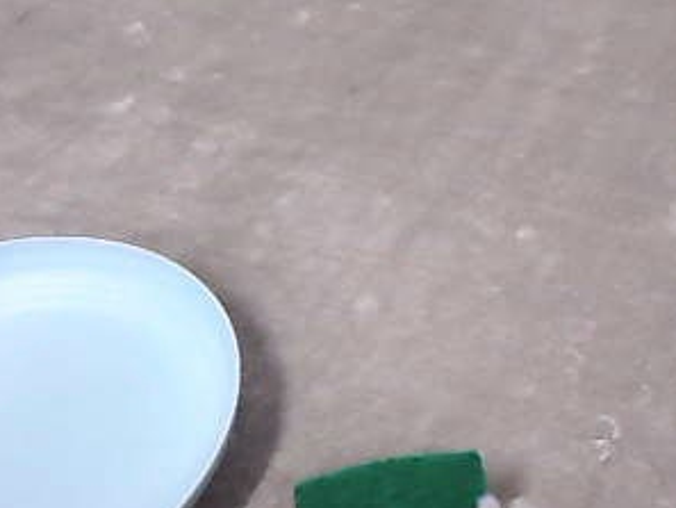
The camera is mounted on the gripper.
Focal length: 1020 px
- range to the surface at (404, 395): 42.6 cm
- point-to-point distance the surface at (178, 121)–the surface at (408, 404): 24.6 cm
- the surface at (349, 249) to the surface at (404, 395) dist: 9.7 cm
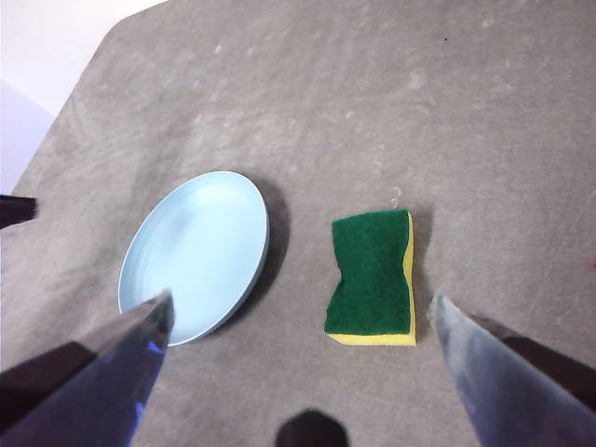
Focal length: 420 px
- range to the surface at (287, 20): 60.8 cm
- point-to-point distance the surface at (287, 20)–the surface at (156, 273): 39.7 cm
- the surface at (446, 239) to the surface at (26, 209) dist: 37.4 cm
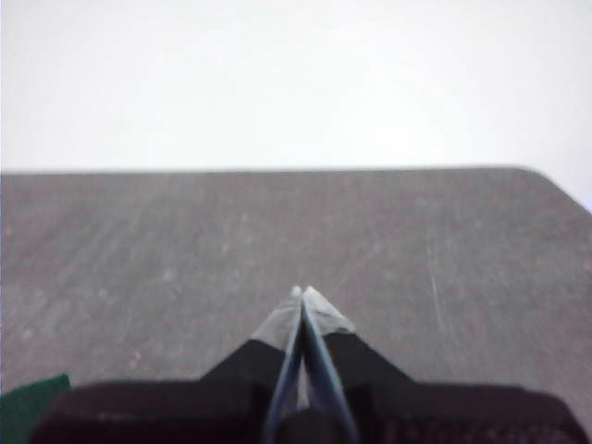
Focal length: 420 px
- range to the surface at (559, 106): 75.7 cm
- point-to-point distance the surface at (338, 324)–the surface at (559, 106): 82.8 cm
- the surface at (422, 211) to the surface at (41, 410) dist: 54.9 cm
